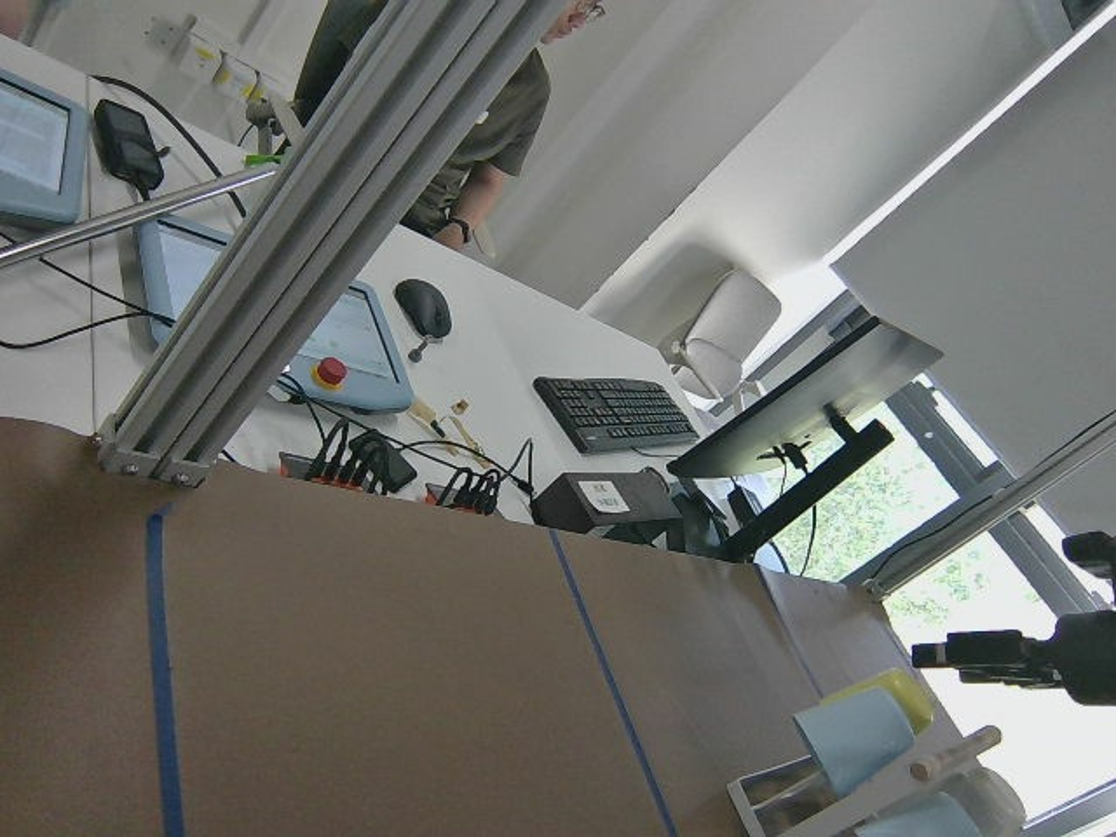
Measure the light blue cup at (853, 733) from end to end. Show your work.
Actual size ≈ 8.5 cm
Opposite edges: (814, 758), (898, 706)
Size in the image = √((898 − 814)² + (758 − 706)²) = 99 px
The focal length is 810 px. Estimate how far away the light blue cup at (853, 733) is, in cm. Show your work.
Distance from the camera = focal length × actual size ÷ size in the image = 810 × 8.5 ÷ 99 = 69.5 cm
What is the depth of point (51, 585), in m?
0.445
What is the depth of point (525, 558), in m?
0.766
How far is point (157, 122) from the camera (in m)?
1.002
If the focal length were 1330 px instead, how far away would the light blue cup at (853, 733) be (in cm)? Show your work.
Distance from the camera = focal length × actual size ÷ size in the image = 1330 × 8.5 ÷ 99 = 114.2 cm
